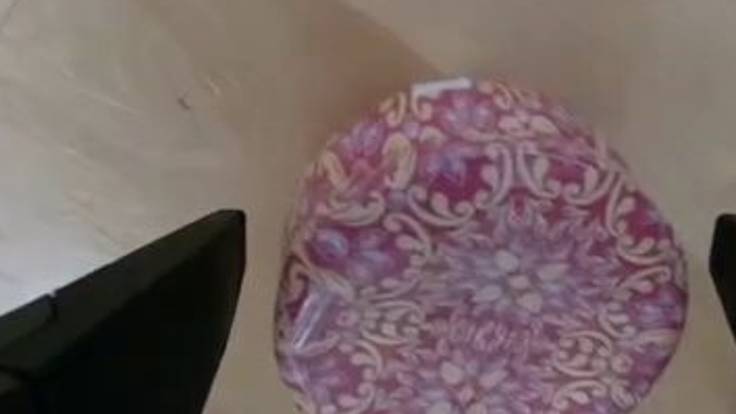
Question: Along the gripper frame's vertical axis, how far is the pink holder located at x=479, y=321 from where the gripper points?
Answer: down by 0.6 cm

